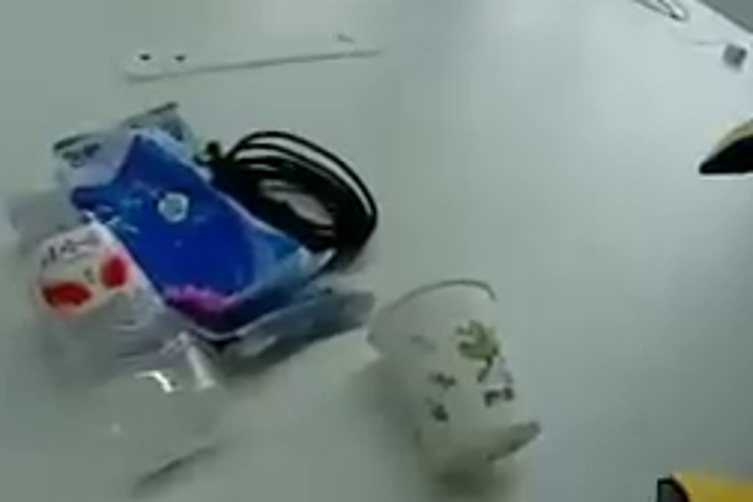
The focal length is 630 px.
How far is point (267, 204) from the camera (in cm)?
39.0
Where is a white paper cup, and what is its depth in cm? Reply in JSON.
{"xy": [437, 333], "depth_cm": 28.9}
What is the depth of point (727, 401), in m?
0.358
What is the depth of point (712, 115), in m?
0.804
